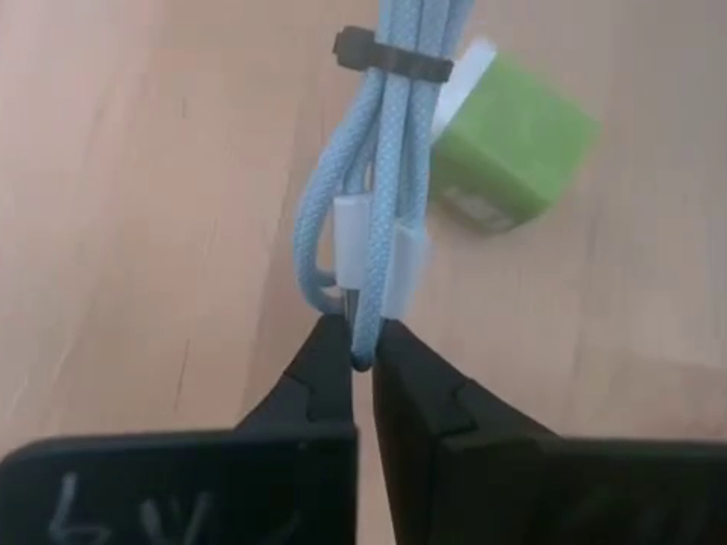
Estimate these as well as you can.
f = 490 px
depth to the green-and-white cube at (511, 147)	119mm
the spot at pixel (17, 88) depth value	135mm
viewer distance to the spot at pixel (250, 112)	144mm
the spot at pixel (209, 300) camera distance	137mm
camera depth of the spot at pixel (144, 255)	135mm
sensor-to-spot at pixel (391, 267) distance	90mm
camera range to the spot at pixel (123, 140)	138mm
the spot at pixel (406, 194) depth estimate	91mm
